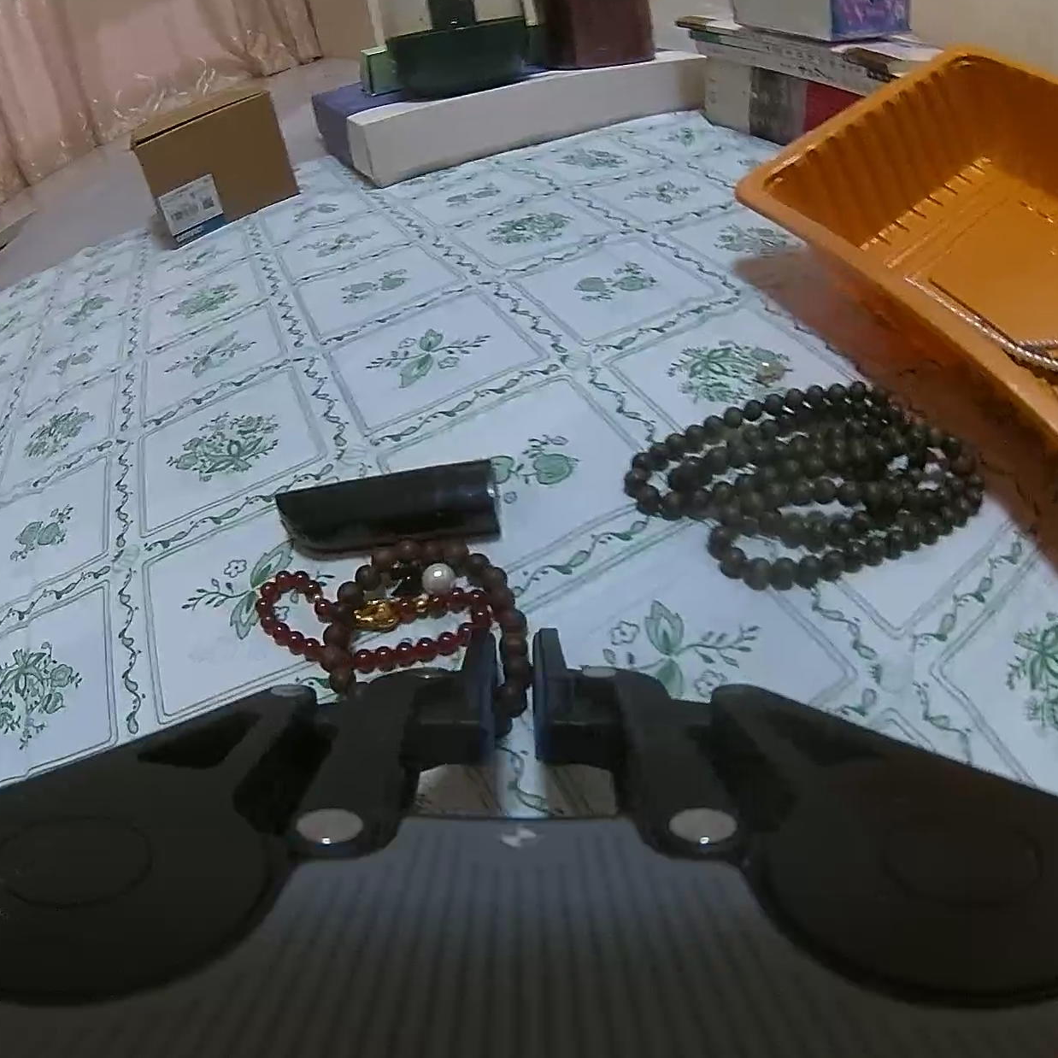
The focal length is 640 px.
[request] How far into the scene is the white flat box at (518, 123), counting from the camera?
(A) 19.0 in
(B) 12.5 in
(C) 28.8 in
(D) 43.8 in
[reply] A
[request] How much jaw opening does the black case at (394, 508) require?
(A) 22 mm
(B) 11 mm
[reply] A
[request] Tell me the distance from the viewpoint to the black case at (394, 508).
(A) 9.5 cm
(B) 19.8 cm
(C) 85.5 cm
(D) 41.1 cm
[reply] B
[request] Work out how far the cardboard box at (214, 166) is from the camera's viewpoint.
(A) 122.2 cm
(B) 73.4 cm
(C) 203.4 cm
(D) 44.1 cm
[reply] D
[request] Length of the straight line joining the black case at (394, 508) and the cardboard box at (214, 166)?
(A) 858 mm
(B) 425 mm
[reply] B
